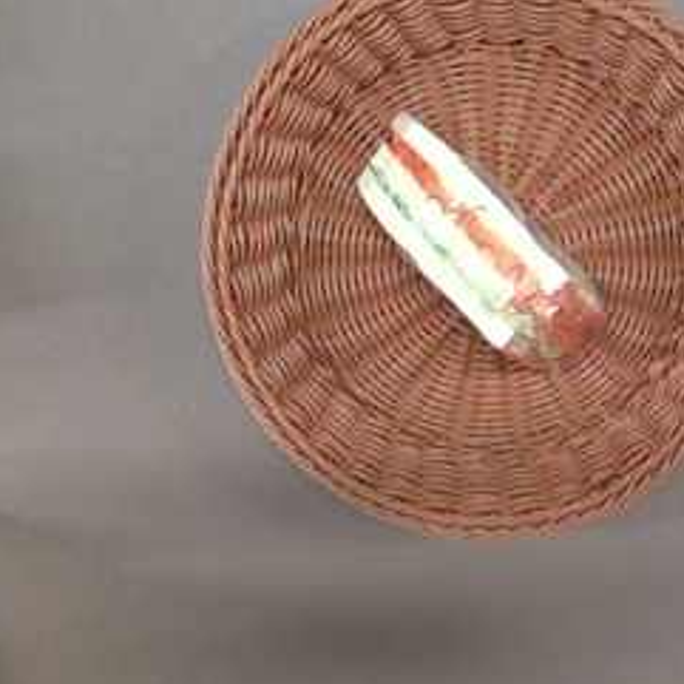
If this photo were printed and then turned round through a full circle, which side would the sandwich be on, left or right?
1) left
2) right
2
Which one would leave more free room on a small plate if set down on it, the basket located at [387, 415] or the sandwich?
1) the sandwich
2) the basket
1
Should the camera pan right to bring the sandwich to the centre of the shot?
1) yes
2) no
1
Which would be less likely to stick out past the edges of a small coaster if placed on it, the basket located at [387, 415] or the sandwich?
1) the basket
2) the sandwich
2
